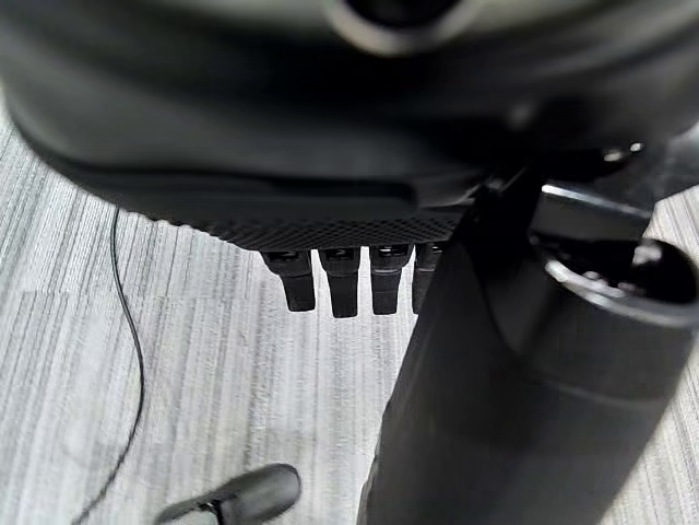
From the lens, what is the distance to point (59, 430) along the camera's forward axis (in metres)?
0.50

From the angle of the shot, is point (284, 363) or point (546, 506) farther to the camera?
point (284, 363)

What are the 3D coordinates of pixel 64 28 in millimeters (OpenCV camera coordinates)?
(-38, -31, 41)

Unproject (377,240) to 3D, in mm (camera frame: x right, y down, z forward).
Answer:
(3, -9, 89)

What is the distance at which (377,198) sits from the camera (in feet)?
0.21

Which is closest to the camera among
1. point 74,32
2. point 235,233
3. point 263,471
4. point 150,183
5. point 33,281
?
point 74,32

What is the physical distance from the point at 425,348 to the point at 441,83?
0.151ft

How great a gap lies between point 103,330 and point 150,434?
0.19 meters

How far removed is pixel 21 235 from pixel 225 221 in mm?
753

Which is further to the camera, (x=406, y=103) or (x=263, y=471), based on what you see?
(x=263, y=471)

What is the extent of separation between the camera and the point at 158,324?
0.56m

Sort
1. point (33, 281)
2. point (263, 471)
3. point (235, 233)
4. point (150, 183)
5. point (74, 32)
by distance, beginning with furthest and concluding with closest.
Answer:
1. point (33, 281)
2. point (263, 471)
3. point (235, 233)
4. point (150, 183)
5. point (74, 32)

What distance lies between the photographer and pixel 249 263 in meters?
0.60

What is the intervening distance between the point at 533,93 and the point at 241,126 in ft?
0.14

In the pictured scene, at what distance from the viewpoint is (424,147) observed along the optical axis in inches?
2.16

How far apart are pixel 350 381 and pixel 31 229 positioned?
0.62 metres

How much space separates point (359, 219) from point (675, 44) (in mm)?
55

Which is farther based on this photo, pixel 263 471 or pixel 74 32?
pixel 263 471

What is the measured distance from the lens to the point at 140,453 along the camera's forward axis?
0.51 meters

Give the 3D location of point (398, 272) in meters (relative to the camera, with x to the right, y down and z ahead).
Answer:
(0.014, -0.001, 0.142)

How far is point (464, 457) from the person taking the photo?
59mm

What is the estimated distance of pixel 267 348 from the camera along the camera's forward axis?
0.57 metres

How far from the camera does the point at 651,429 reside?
53 mm
